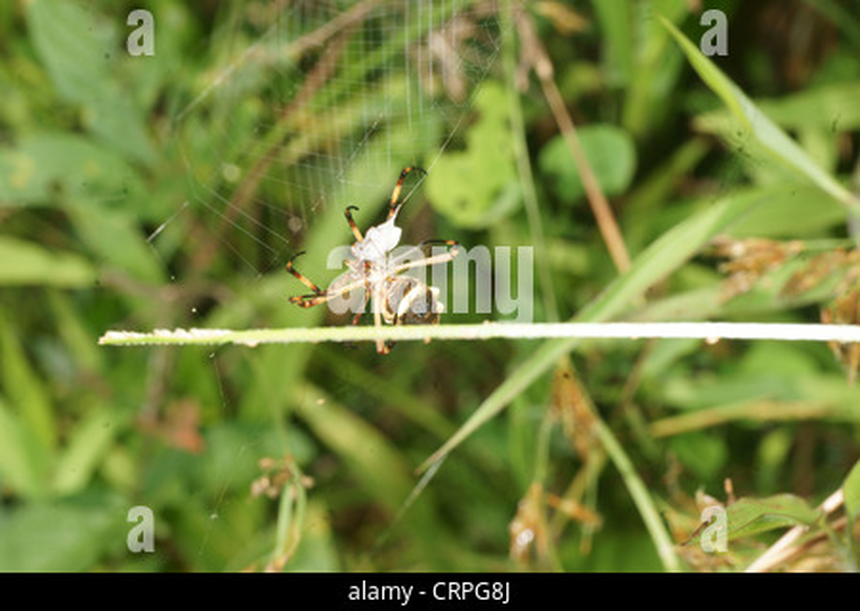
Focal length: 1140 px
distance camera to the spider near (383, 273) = 23.0 cm.
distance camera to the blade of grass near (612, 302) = 24.4 cm.
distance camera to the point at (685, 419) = 31.2 cm.
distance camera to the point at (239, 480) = 31.1 cm.
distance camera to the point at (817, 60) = 33.2 cm.
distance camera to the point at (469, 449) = 33.0 cm.
